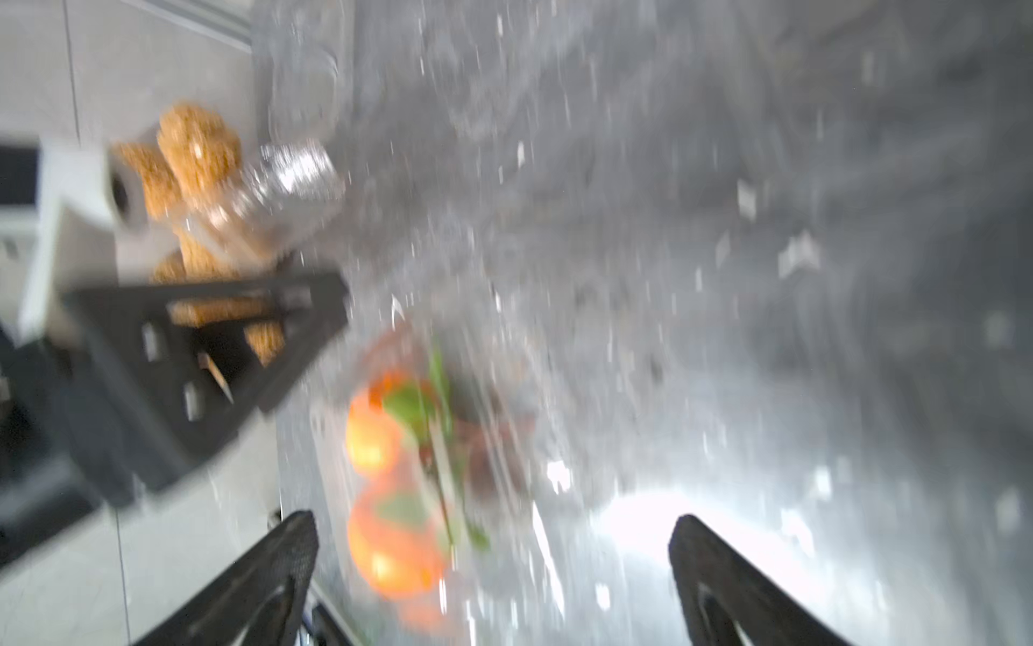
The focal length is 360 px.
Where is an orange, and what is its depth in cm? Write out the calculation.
Position in the image: (400, 559)
Edges: (348, 543), (438, 533)
Size in pixels = sqrt((438 - 348)**2 + (543 - 533)**2) = 91 px
Real size ~ 4.8 cm
Depth = focal length * real size / size in pixels = 360 * 4.8 / 91 = 19.0 cm
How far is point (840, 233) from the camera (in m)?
0.114
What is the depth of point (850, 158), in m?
0.112
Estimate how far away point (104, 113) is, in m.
0.442
